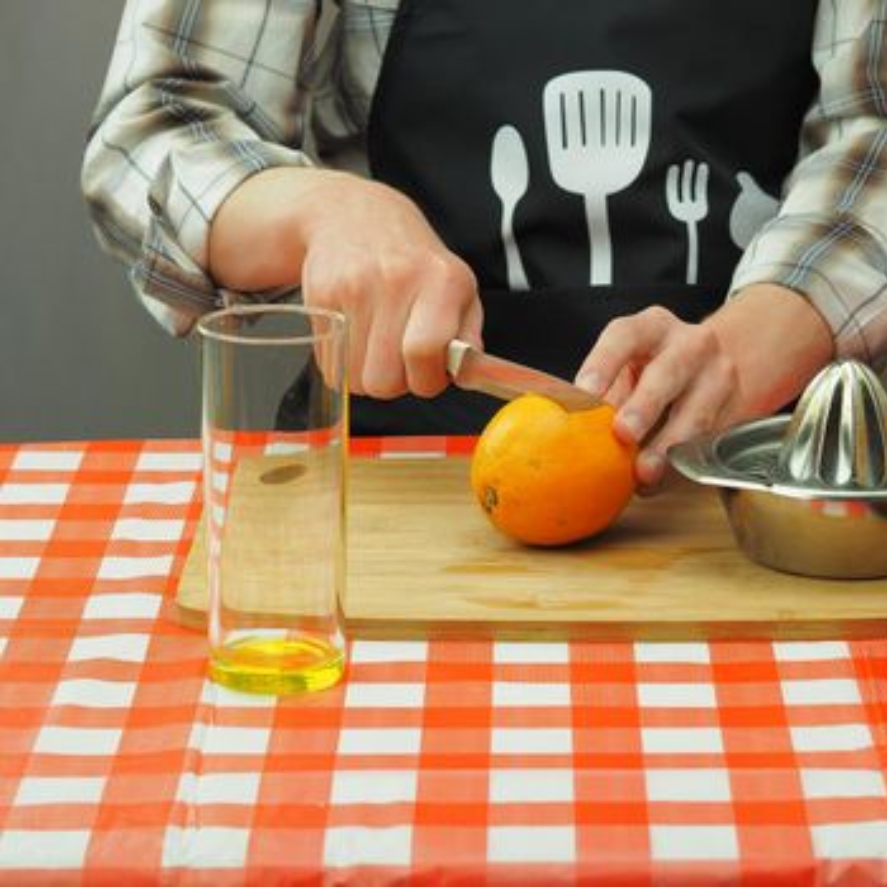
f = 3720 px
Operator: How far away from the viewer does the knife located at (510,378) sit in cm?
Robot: 182 centimetres
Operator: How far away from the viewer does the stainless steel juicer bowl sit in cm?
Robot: 176 centimetres
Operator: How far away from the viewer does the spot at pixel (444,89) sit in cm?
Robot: 220 centimetres
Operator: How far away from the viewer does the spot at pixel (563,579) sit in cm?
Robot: 175 centimetres
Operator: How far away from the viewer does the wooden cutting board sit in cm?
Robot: 174 centimetres
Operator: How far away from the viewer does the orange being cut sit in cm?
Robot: 176 centimetres
